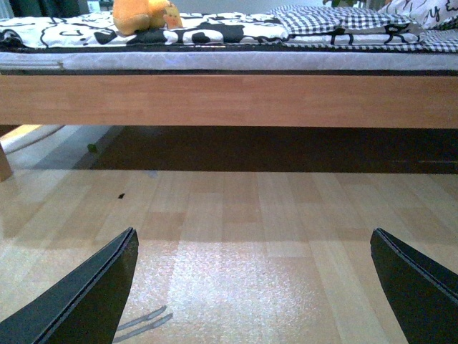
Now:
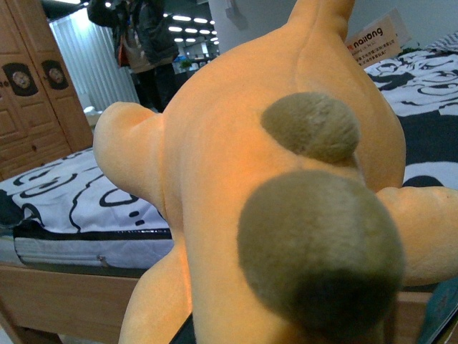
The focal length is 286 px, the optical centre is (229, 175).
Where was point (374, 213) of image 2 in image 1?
moved
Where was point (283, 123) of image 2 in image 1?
out of view
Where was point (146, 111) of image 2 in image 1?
out of view
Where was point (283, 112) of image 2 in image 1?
out of view
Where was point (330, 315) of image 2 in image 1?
on the gripper
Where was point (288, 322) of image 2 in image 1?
on the gripper
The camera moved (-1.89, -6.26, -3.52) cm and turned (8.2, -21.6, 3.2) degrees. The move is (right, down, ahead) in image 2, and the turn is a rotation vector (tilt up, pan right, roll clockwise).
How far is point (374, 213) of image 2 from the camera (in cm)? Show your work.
In image 1: it moved, so can't triangulate
Depth by eye ≈ 5.4 cm
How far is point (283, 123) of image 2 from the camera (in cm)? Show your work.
In image 1: out of view, so can't triangulate
Depth by eye ≈ 6.3 cm
